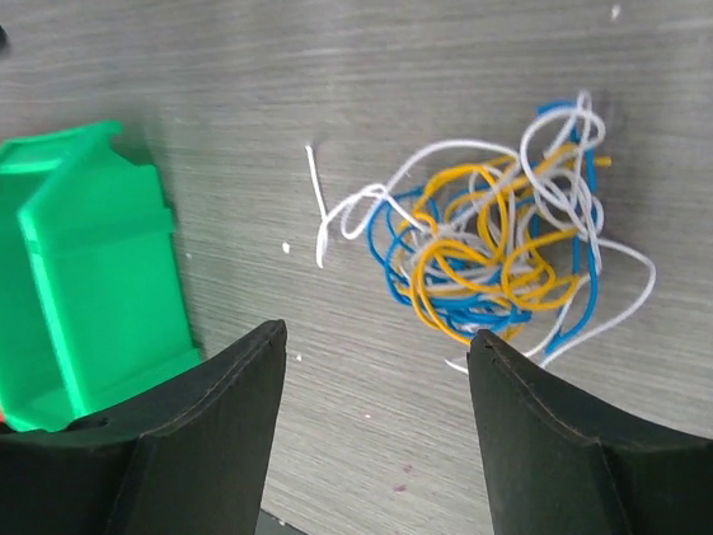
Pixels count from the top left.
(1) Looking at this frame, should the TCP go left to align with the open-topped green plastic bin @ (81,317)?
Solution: yes
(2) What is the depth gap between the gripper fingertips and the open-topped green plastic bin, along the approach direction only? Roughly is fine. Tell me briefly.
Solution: Estimated 0.06 metres.
